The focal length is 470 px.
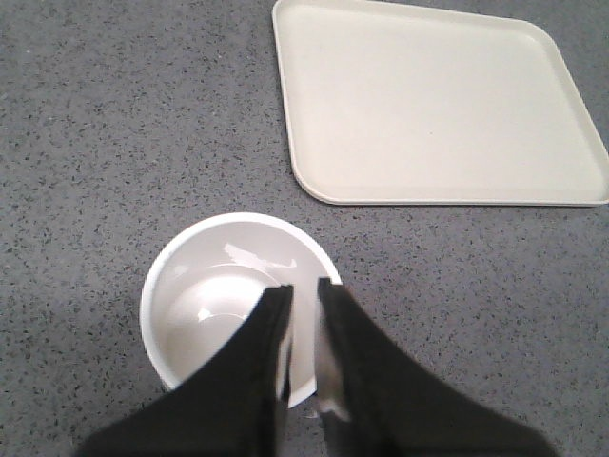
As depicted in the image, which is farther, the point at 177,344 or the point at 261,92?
the point at 261,92

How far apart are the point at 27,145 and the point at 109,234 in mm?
85

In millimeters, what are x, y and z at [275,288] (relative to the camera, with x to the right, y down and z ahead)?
(-7, 20, 115)

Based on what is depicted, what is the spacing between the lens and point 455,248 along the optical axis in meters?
0.36

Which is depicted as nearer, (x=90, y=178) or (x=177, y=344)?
(x=177, y=344)

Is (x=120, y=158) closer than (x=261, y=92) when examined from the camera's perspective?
Yes

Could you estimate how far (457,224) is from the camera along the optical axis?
37.2 centimetres

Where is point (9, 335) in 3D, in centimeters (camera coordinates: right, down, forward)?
(-16.4, 7.1, 26.1)

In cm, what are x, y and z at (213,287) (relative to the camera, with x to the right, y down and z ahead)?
(-5.8, 5.1, 29.7)

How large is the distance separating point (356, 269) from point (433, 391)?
0.26 meters

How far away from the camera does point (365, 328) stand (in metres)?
0.09

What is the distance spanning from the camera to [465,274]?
353 millimetres

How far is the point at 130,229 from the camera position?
30.5cm

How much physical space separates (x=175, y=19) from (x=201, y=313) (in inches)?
9.89

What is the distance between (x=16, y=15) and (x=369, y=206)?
30.6 centimetres

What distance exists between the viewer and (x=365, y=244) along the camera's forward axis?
0.34 m

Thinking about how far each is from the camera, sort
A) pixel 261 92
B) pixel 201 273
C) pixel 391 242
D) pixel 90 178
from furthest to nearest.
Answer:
pixel 261 92
pixel 391 242
pixel 90 178
pixel 201 273

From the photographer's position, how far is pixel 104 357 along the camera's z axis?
0.27 m

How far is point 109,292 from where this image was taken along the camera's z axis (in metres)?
0.28

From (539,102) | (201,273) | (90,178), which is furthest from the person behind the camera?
(539,102)

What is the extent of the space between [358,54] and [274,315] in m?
0.37

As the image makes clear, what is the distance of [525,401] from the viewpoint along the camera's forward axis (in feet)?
1.05

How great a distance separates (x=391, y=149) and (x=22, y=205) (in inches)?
10.64
